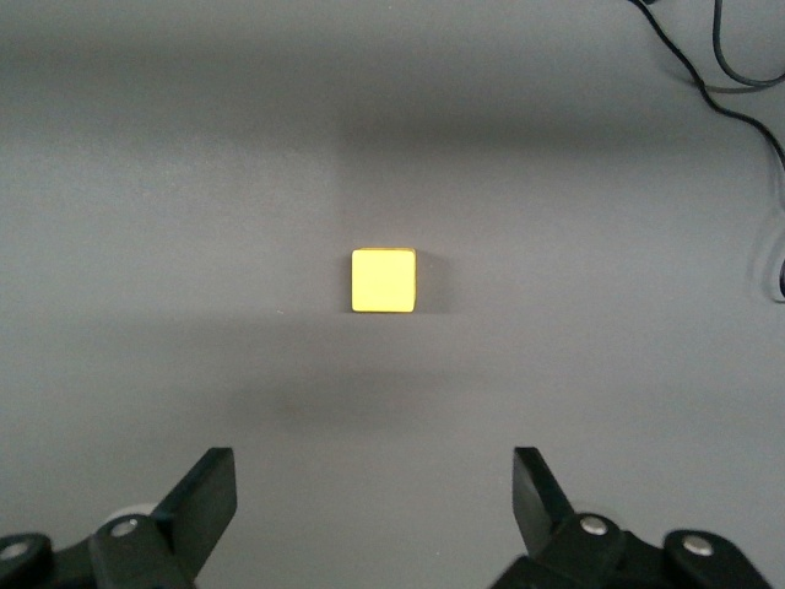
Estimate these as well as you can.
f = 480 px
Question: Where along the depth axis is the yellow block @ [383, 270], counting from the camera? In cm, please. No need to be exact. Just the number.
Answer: 38

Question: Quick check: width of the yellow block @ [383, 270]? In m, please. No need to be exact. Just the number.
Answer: 0.05

